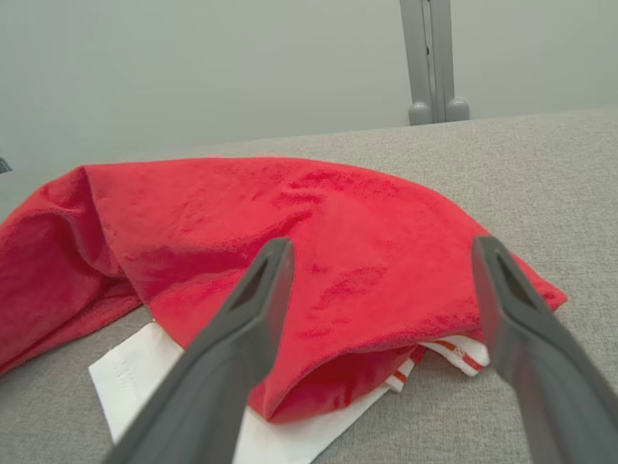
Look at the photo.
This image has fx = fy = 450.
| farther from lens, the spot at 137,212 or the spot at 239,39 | The spot at 239,39. |
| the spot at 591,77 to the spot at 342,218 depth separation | 44 cm. |
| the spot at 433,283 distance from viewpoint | 20 cm. |
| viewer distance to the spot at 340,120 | 84 cm. |
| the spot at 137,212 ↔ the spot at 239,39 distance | 63 cm. |
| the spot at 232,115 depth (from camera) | 89 cm. |
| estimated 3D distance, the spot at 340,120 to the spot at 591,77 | 44 cm. |
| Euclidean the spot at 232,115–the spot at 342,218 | 72 cm. |
